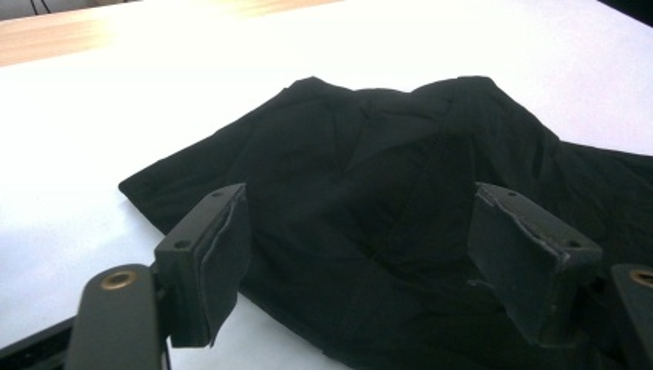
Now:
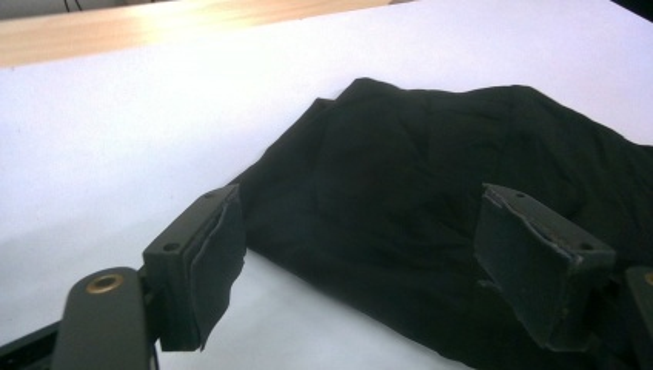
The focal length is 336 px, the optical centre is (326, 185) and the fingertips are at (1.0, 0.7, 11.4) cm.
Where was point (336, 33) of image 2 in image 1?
[295, 32]
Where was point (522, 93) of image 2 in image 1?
[467, 84]
